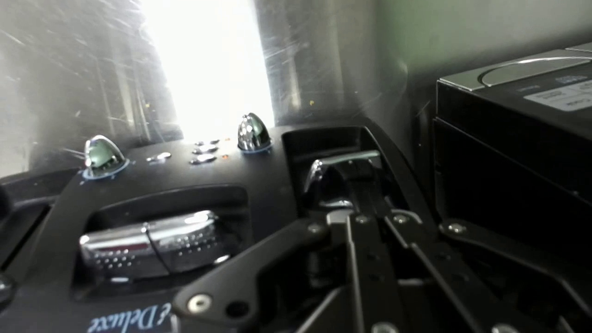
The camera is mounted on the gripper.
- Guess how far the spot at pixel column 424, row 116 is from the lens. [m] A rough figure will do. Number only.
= 0.27
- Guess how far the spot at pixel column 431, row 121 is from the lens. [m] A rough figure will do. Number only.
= 0.27
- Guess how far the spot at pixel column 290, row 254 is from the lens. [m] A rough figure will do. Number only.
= 0.10
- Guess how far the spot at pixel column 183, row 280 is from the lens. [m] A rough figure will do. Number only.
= 0.15
